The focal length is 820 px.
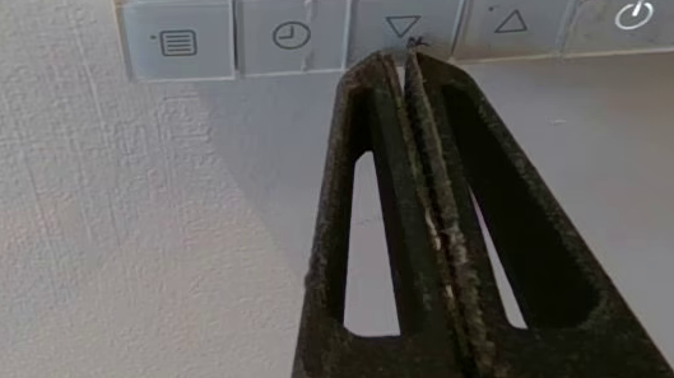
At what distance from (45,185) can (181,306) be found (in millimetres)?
50

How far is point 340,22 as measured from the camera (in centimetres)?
11.0

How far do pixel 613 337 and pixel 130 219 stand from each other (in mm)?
106

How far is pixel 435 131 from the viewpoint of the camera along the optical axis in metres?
0.107

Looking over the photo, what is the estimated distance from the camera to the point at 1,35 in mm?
124

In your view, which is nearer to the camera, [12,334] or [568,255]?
[568,255]

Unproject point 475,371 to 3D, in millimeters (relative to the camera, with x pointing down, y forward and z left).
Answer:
(18, 82, -13)

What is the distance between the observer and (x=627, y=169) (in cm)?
17.6

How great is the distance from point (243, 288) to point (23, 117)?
0.069m

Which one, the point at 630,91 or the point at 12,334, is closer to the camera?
the point at 630,91

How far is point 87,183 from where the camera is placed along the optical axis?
15.3 cm

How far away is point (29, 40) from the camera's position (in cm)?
12.6

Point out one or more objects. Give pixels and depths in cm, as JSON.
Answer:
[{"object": "up-arrow button", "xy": [510, 22], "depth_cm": 11.4}, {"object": "down-arrow button", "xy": [403, 28], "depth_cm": 11.3}, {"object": "clock button", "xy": [292, 35], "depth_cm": 11.0}]

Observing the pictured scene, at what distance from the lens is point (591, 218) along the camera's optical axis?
0.612 ft

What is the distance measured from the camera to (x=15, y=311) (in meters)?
0.181

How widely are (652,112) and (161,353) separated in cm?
12.5

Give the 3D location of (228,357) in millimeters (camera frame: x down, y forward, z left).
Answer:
(42, 209, 27)

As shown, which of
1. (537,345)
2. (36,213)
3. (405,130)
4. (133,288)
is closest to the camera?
(537,345)
